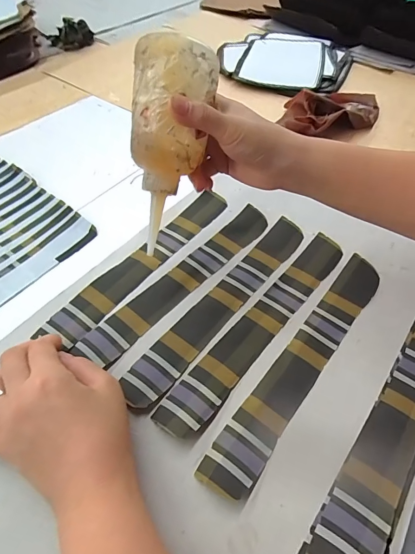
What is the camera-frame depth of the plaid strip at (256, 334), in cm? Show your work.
Edge pixels: (328, 238), (168, 432)
Physical span parallel to the image plane ≈ 23.0 cm
Span in the image = √((328 - 168)² + (432 - 238)²) = 251 px
Focal length ≈ 360 px
Distance from the camera = focal length × physical span / span in the image = 360 × 23.0 / 251 = 33.0 cm
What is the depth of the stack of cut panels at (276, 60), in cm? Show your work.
Edge pixels: (217, 54), (348, 73)
Physical span parallel to the image plane ≈ 26.2 cm
Span in the image = √((348 - 217)² + (73 - 54)²) = 132 px
Distance from the camera = focal length × physical span / span in the image = 360 × 26.2 / 132 = 71.5 cm
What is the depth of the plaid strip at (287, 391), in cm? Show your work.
Edge pixels: (364, 259), (217, 491)
Physical span parallel to the image plane ≈ 23.4 cm
Span in the image = √((364 - 217)² + (491 - 259)²) = 275 px
Distance from the camera = focal length × physical span / span in the image = 360 × 23.4 / 275 = 30.6 cm
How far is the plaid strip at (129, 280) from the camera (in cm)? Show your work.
Edge pixels: (59, 333), (216, 195)
Physical span parallel to the image plane ≈ 21.9 cm
Span in the image = √((216 - 59)² + (333 - 195)²) = 209 px
Distance from the camera = focal length × physical span / span in the image = 360 × 21.9 / 209 = 37.7 cm
